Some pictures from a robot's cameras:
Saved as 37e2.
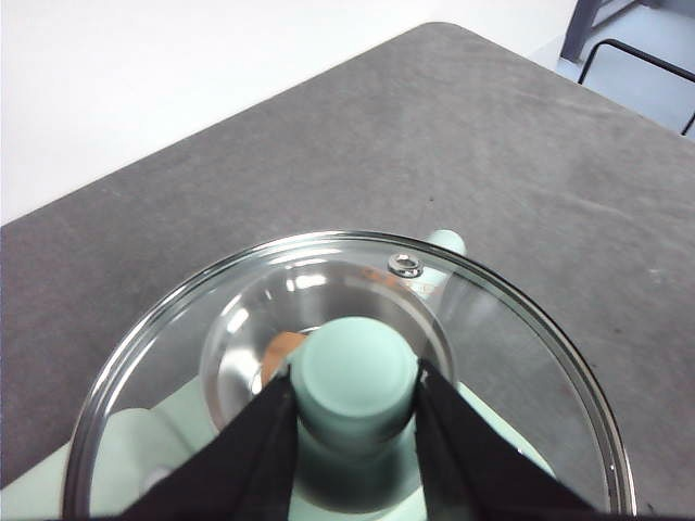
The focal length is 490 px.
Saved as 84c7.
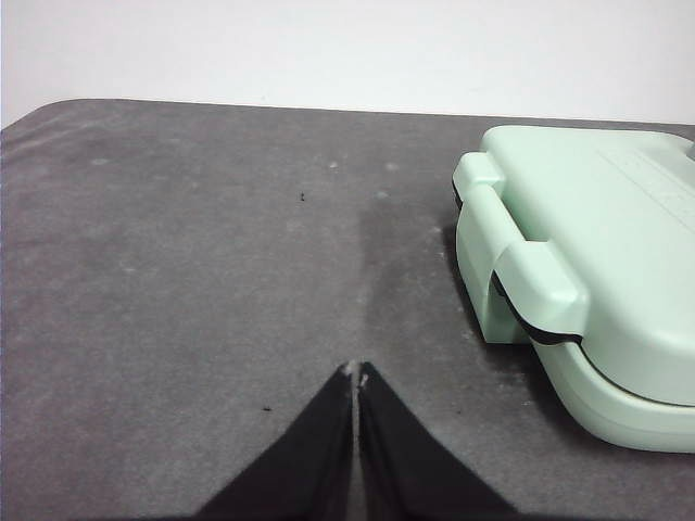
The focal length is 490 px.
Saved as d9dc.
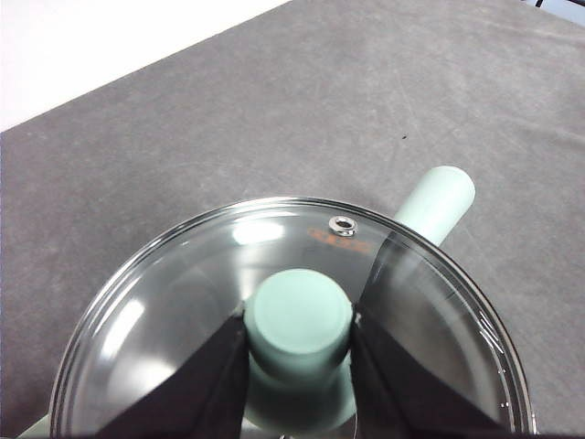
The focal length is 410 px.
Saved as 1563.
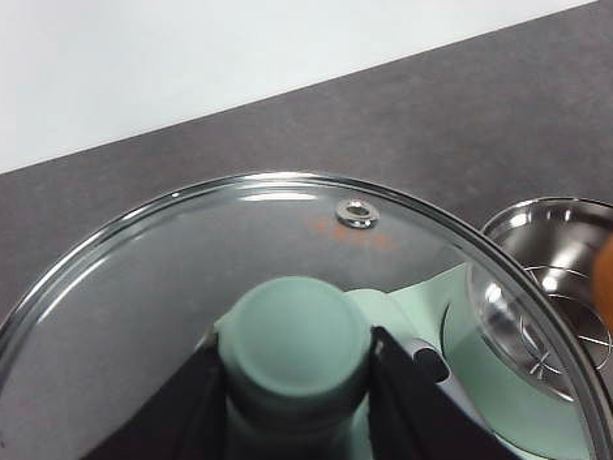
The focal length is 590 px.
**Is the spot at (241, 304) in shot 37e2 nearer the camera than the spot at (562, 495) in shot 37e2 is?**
no

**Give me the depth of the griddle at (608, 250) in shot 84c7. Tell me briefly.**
24 centimetres, roughly.

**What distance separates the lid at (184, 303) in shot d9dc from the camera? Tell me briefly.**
Somewhere near 17 centimetres.

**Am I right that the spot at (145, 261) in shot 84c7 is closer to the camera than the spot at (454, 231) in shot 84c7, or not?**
yes

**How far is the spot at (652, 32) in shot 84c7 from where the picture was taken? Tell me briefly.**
Maybe 66 centimetres.

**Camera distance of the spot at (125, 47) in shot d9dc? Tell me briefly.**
The depth is 47 centimetres.

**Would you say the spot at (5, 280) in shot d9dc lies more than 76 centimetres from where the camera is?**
no

